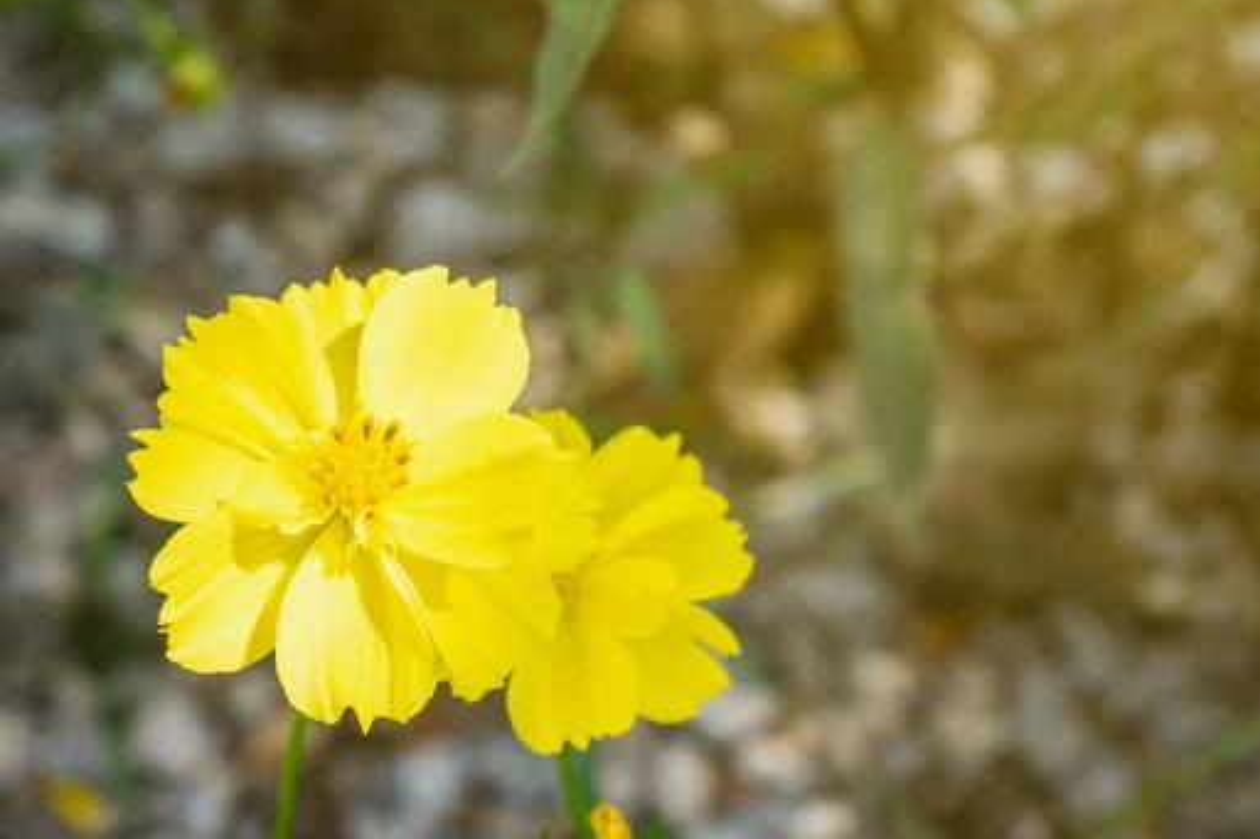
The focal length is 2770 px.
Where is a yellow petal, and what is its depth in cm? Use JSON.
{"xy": [486, 493], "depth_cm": 31.9}
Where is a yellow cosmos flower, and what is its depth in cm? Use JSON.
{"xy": [358, 495], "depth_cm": 33.1}
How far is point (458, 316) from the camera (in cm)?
32.8
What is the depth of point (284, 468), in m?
0.334
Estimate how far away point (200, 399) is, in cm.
32.3
